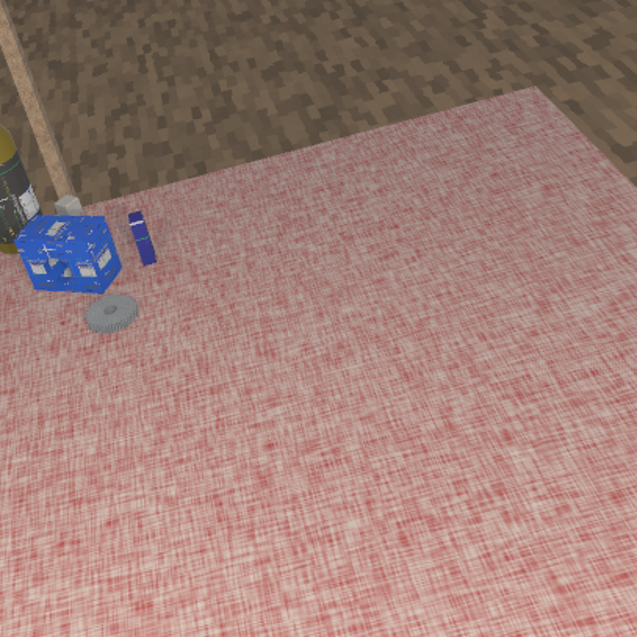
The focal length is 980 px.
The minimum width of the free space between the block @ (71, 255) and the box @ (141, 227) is 0.9 in.
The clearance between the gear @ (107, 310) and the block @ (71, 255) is 0.9 in.
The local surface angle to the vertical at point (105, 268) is 0 deg.
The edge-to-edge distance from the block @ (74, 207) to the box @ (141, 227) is 5.8 in.
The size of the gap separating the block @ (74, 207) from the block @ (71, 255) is 3.6 in.
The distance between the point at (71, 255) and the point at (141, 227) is 3.2 in.
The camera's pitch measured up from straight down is 53 deg.
